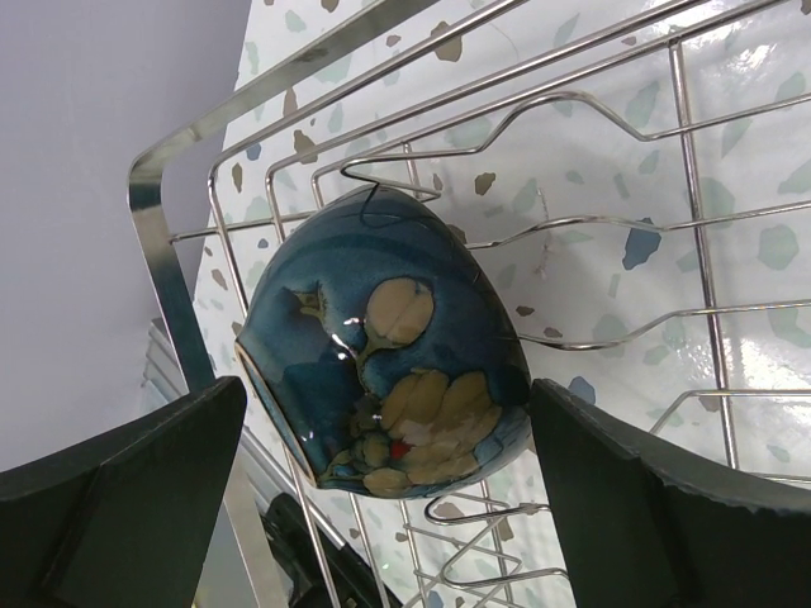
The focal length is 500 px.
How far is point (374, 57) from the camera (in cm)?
24.6
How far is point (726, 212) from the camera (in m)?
0.18
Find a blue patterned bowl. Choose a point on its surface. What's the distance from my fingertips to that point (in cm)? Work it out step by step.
Where the fingertips would meet: at (386, 389), depth ≈ 14.8 cm
Blue patterned bowl: at (379, 367), depth ≈ 13.9 cm
Ahead = object depth - fingertip depth = 13.9 - 14.8 = -0.9 cm
Right of the fingertips ≈ -0.1 cm
Down from the fingertips ≈ -0.8 cm
Total distance = √(ahead² + right² + down²) = √((-0.9)² + (-0.1)² + (-0.8)²) = 1.2 cm
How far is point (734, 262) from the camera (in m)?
0.18
